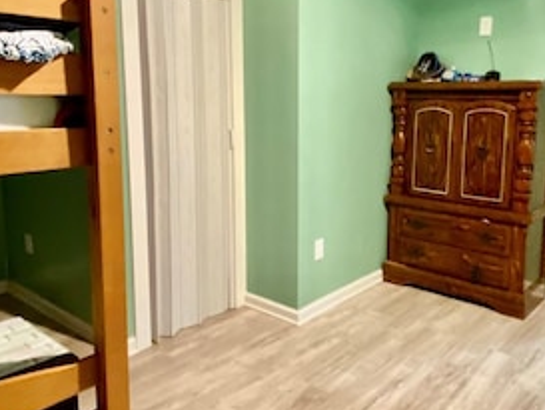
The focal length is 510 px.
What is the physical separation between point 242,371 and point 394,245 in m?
1.46

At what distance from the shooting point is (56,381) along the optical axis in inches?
46.3

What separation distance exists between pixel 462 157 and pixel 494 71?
2.03 ft

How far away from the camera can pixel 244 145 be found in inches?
116

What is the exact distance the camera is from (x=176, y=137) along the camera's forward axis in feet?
8.55

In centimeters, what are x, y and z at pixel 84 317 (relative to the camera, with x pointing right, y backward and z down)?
(-94, -274, 55)

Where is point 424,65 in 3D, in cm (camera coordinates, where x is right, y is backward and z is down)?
(101, -319, -93)

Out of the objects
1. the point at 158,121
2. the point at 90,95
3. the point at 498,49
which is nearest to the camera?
the point at 90,95

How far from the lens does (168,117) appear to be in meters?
2.56

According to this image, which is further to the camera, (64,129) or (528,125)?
(528,125)

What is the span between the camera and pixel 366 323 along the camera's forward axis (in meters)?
2.85

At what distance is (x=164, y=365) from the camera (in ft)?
8.13

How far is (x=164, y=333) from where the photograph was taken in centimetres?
272

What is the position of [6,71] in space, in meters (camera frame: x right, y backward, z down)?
(-0.49, -0.98, -0.26)

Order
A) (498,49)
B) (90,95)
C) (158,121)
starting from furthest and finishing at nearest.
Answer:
1. (498,49)
2. (158,121)
3. (90,95)

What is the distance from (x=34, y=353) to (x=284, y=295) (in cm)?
176

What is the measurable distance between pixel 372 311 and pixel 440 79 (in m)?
1.49

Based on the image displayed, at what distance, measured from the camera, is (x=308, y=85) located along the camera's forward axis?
267cm

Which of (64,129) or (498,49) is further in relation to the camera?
(498,49)

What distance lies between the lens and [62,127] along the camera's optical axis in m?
1.10

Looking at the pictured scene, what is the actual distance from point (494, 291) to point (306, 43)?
69.4 inches

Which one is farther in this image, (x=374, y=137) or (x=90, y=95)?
(x=374, y=137)

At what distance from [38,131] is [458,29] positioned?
9.66 ft
